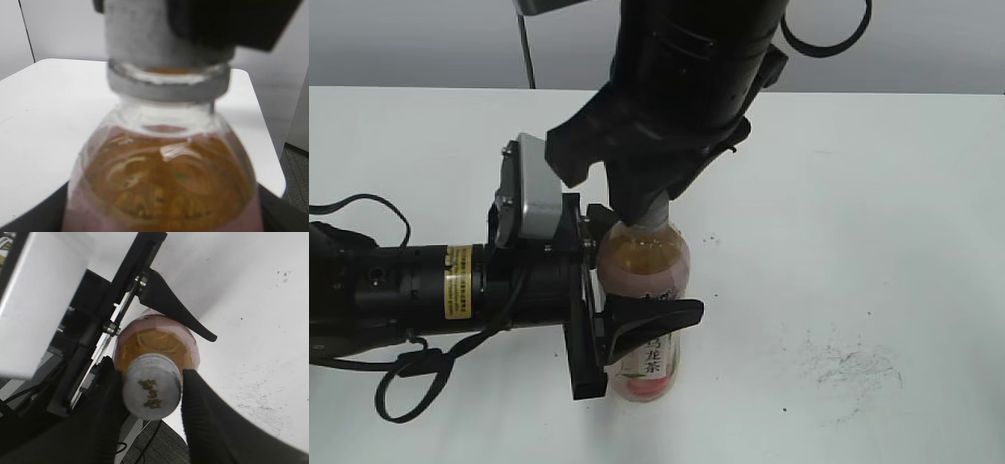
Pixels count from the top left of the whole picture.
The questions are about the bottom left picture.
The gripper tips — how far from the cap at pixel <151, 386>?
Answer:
0.5in
